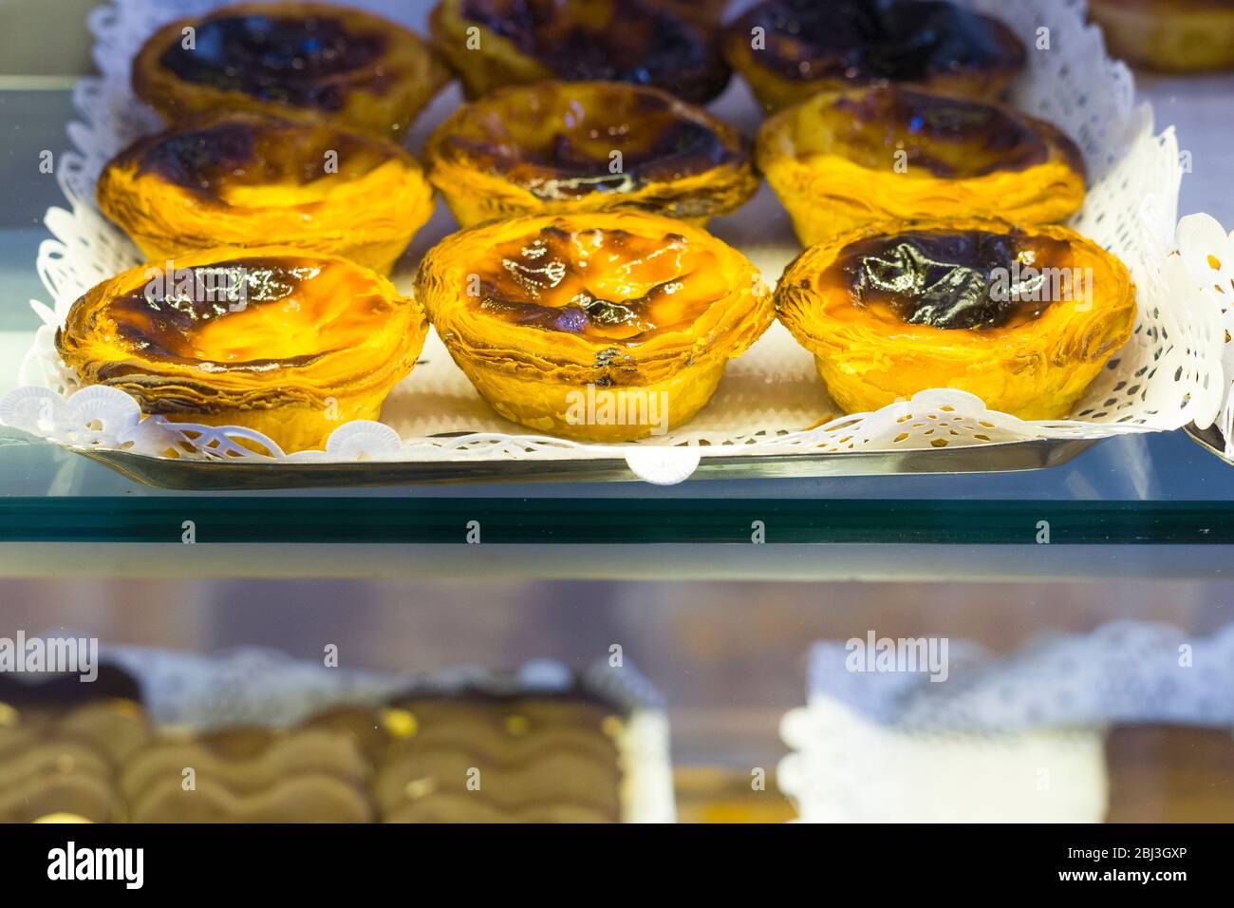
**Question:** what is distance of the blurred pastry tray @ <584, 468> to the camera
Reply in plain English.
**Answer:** Along the camera's viewing axis, the blurred pastry tray @ <584, 468> is 43.6 centimetres out.

